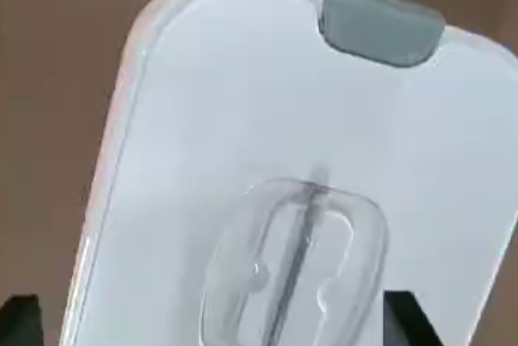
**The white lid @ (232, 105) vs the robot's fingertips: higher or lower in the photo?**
higher

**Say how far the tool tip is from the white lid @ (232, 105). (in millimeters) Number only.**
158

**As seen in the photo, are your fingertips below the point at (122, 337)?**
no

